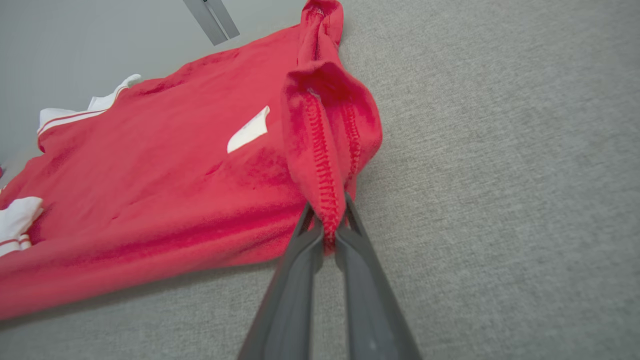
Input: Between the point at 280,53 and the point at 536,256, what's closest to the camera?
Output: The point at 536,256.
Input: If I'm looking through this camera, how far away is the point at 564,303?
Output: About 3.4 in.
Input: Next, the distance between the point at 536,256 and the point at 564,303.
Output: About 0.7 in.
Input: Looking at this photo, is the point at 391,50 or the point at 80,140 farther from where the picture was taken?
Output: The point at 80,140.
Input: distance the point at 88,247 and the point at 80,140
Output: About 7.6 in.
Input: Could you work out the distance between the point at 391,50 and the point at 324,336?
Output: About 7.6 in.
